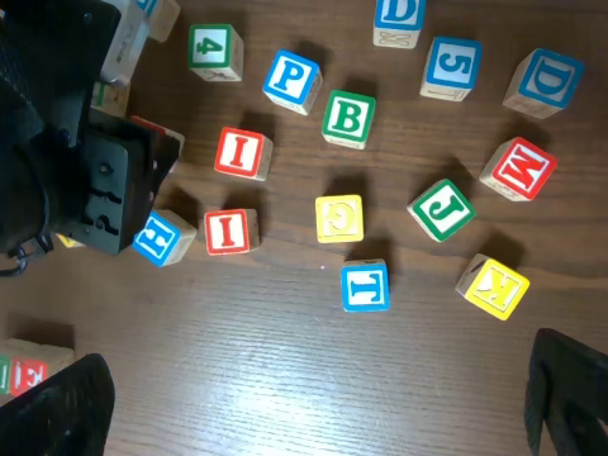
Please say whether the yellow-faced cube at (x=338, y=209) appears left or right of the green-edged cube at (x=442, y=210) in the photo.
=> left
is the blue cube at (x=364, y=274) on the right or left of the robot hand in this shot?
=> right
